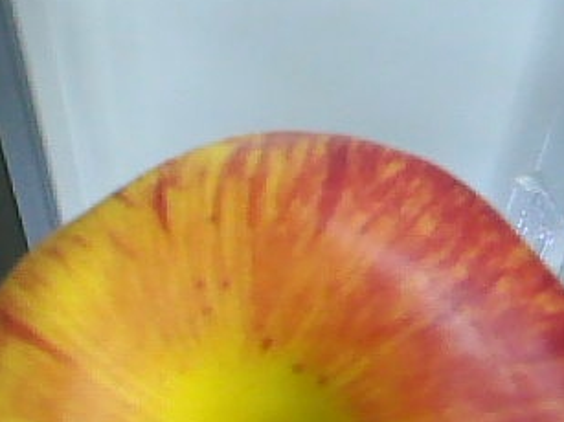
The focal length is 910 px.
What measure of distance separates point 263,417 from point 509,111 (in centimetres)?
51.9

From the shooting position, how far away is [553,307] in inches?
4.61

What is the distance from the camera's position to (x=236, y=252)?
88mm

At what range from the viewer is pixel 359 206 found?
9.1cm

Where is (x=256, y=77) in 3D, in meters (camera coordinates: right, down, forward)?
(-0.014, -0.072, 0.491)

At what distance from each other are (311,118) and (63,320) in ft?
1.456

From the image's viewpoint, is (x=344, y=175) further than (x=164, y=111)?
No

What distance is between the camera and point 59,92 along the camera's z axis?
40.7 cm

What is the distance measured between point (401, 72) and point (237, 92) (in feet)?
0.326

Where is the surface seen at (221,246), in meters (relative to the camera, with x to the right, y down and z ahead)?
(-0.006, 0.004, 0.089)

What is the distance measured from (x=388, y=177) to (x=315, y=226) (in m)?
0.011

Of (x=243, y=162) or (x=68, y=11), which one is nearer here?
(x=243, y=162)

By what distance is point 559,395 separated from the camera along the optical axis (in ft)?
0.366

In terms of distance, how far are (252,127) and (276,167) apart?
1.391 feet

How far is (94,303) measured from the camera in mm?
89

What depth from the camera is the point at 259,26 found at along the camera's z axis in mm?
467

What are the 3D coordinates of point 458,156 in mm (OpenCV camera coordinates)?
(115, -35, 593)

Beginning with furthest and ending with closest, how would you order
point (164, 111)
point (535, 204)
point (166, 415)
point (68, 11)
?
1. point (535, 204)
2. point (164, 111)
3. point (68, 11)
4. point (166, 415)

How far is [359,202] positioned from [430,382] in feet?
0.061

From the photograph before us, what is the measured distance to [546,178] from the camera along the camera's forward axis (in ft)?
2.013

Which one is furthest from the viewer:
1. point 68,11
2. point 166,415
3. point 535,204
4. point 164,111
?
point 535,204

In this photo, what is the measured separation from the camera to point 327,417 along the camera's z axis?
86 millimetres

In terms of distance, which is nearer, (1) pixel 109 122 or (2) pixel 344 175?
(2) pixel 344 175
